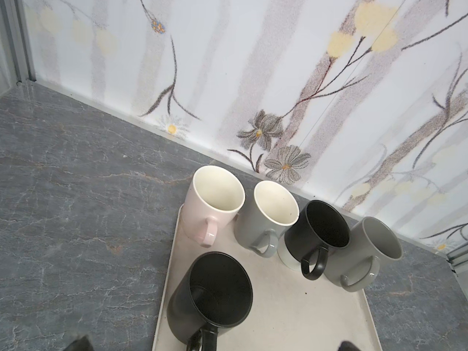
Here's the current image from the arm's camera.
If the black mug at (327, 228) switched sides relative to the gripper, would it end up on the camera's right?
no
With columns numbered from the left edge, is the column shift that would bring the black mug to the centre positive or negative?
negative
